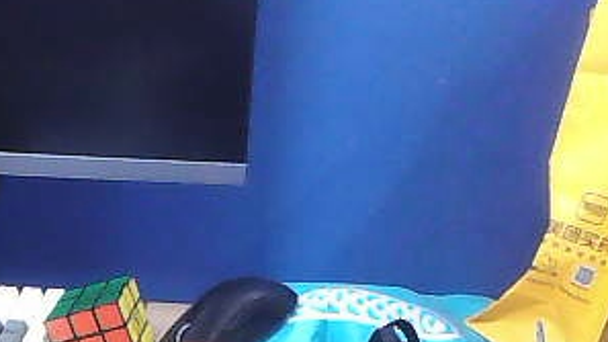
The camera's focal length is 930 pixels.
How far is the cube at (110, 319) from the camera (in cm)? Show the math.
Physical span ~ 7.5 cm
Edges: (57, 301), (154, 335)
Span in pixels = sqrt((154 - 57)**2 + (335 - 301)**2) = 103 px
Depth = focal length * physical span / span in pixels = 930 * 7.5 / 103 = 67.7 cm
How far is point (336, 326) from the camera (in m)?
0.686
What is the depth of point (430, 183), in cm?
78.4
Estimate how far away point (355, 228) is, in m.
0.795
